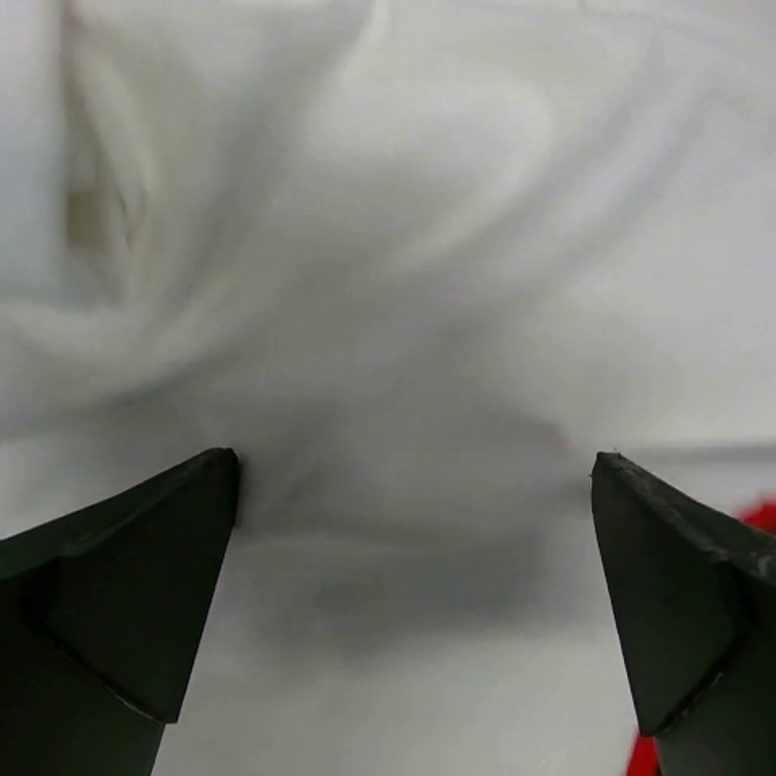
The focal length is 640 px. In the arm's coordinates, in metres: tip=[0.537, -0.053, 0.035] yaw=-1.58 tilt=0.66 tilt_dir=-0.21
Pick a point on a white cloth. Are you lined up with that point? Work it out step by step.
White cloth: at (440, 251)
Spot straight below the gripper: (404, 444)
Offset right in the picture ≈ 0.010 m
Offset up in the picture ≈ 0.049 m
Picture right, in the arm's axes = (cos(yaw), sin(yaw)) = (cos(-1.58), sin(-1.58)) = (-0.009, -1.000)
Picture up, in the arm's axes = (-sin(yaw), cos(yaw)) = (1.000, -0.009)
Move = offset right × picture right + offset up × picture up = 0.010 × (-0.009, -1.000) + 0.049 × (1.000, -0.009) = (0.049, -0.010) m
Target = tip + move = (0.537, -0.053) + (0.049, -0.010) = (0.586, -0.063) m
Distance to move = √(0.049² + (-0.010)²) = 0.050 m
Lined up (within 0.02 m)? 0.050 ≥ 0.02, so no
